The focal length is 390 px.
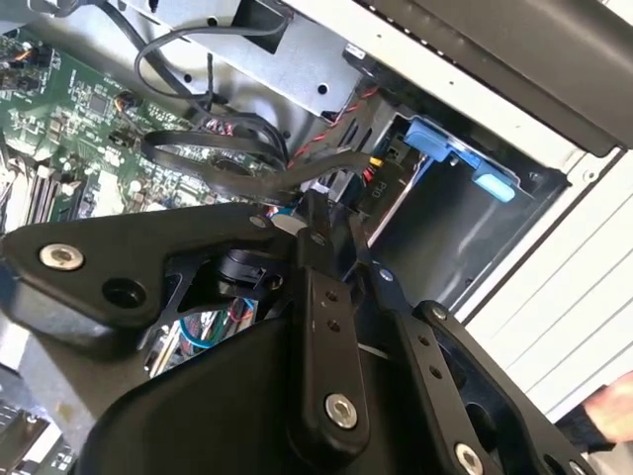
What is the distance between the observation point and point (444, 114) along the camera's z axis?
0.484 ft

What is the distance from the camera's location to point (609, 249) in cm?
32.5

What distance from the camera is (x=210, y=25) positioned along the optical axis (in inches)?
7.42

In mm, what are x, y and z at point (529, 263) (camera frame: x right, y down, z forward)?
(186, 24, 337)

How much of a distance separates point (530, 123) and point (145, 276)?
12.9cm

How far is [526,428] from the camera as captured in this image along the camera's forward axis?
82mm

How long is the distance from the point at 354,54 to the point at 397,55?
33 millimetres

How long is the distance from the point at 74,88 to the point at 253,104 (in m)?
0.13

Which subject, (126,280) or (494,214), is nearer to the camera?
(126,280)

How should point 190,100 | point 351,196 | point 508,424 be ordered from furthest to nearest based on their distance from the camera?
point 190,100, point 351,196, point 508,424

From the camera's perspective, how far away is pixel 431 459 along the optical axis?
0.07m

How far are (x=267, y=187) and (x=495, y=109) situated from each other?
0.09 m

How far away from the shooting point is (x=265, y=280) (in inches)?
4.37

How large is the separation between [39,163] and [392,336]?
0.32m

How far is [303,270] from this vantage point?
100 millimetres

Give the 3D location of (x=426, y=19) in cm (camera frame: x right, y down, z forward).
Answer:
(3.5, -6.7, 12.1)

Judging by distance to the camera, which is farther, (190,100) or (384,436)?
(190,100)

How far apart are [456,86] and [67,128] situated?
290 millimetres

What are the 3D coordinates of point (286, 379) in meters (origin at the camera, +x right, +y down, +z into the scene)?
(-0.006, 0.028, 0.075)

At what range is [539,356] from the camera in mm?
377

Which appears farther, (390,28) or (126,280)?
(390,28)

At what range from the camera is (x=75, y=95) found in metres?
0.28

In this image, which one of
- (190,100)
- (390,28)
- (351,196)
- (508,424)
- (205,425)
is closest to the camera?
(205,425)
